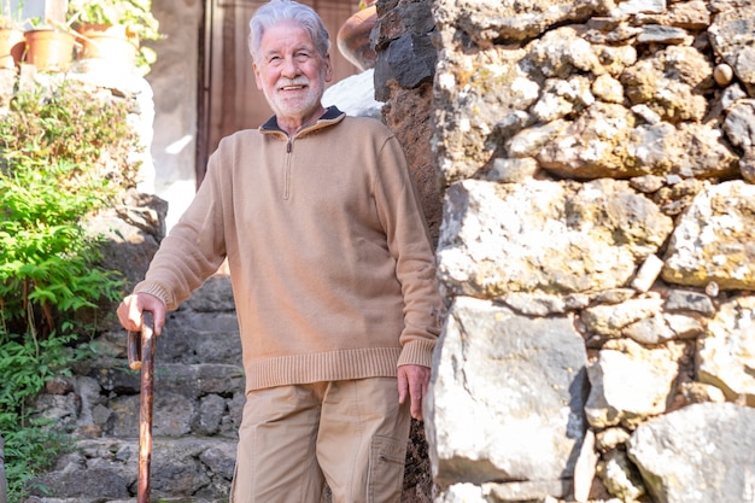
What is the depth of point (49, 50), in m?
5.785
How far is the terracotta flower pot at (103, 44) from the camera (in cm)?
592.2
